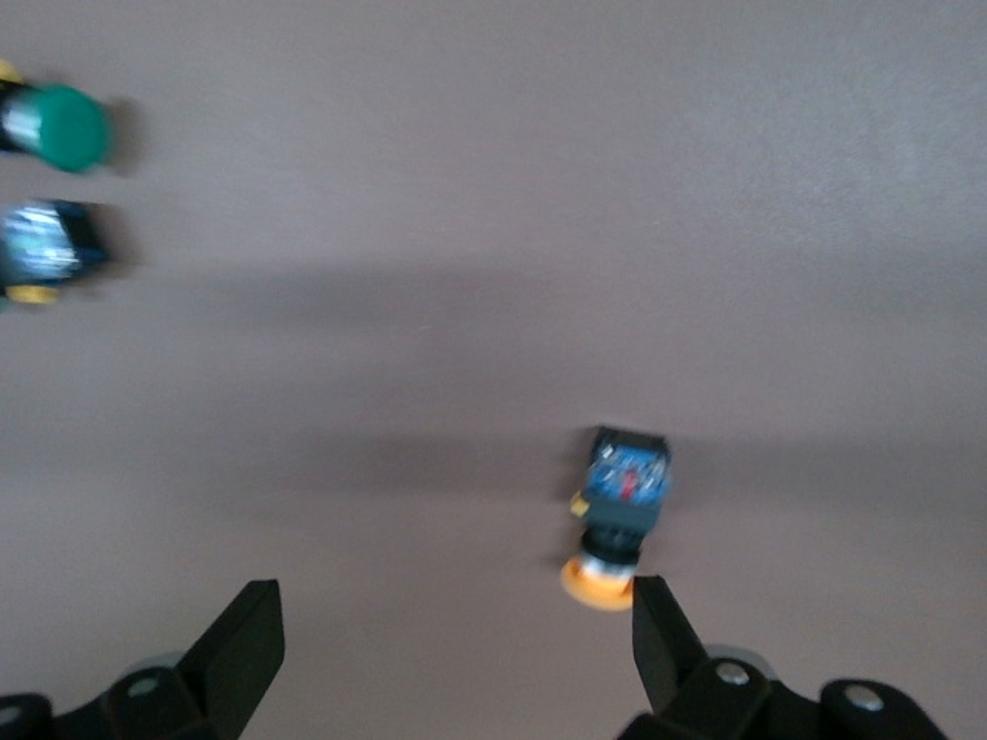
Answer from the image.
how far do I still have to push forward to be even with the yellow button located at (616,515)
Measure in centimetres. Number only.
10.4

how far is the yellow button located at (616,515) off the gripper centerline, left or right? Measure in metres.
right 0.066

